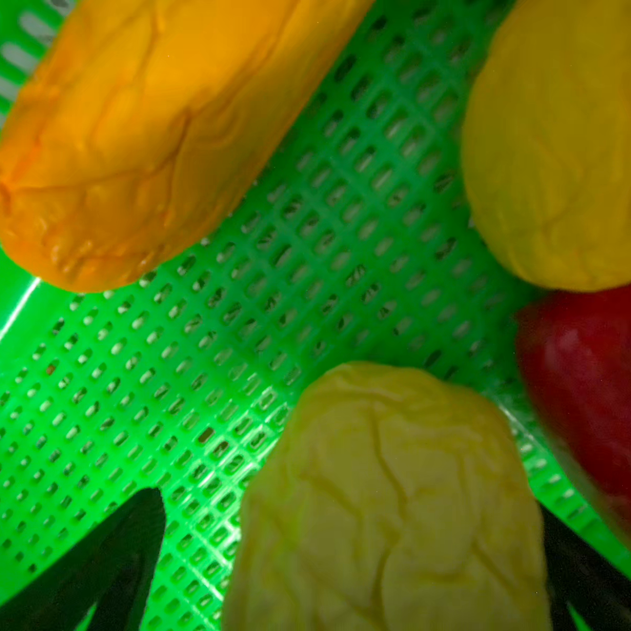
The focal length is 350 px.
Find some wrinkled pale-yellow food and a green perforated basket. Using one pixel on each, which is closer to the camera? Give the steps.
Wrinkled pale-yellow food: at (391, 516), depth ≈ 6.6 cm
Green perforated basket: at (30, 399), depth ≈ 12.5 cm
Compare the depths: 6.6 < 12.5
Closer to the camera: wrinkled pale-yellow food
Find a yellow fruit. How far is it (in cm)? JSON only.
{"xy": [167, 93], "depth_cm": 6.7}
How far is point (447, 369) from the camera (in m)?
0.107
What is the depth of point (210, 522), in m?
0.126
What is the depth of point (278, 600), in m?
0.064
